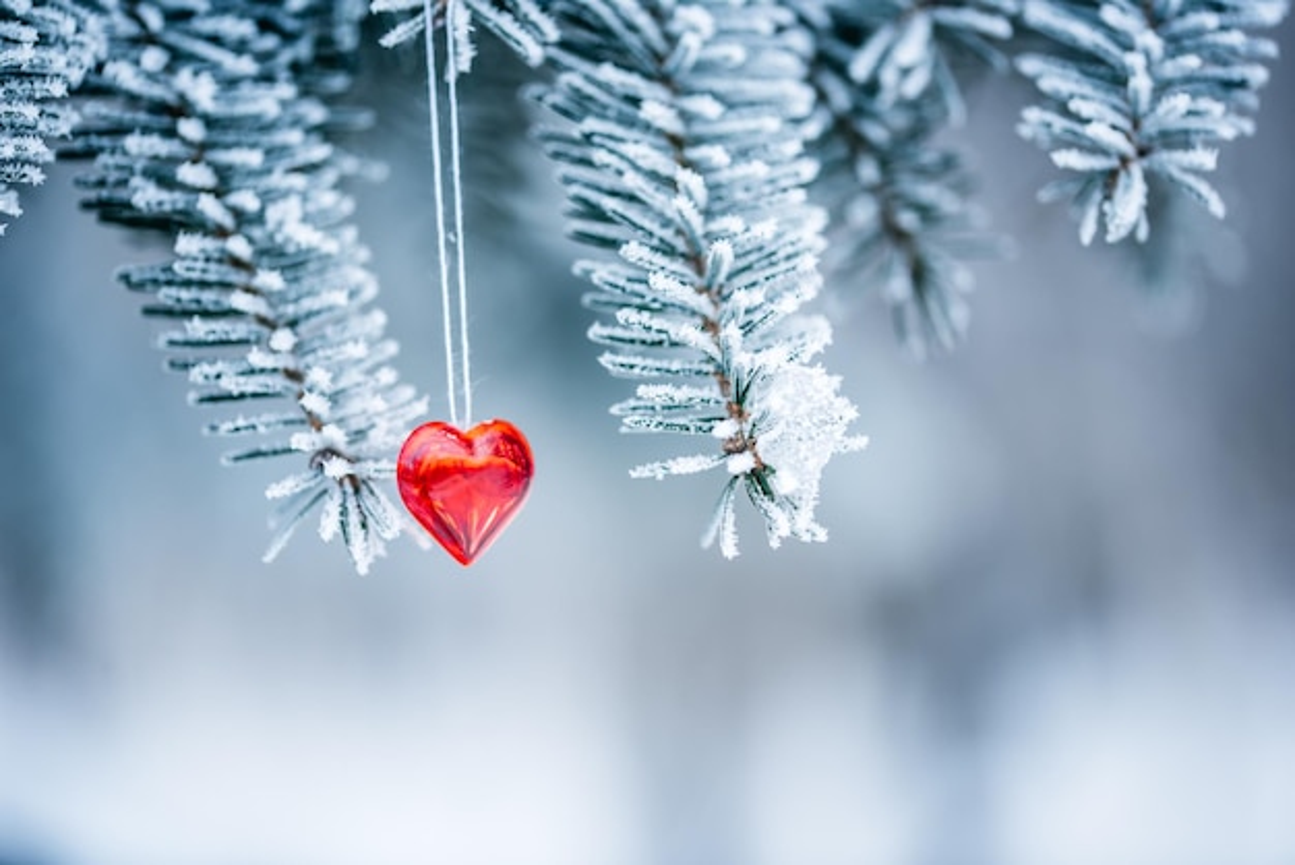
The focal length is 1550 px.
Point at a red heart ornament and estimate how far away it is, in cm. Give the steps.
Location: (464, 483)
Opposite edges: (427, 528), (512, 425)
Span in pixels = sqrt((512 - 427)^2 + (528 - 425)^2) = 134 px
Physical span ≈ 2.9 cm
Depth = focal length * physical span / span in pixels = 1550 * 2.9 / 134 = 33.5 cm
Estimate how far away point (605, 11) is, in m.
0.35
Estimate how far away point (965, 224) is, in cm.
42.6
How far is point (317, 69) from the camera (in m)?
0.37
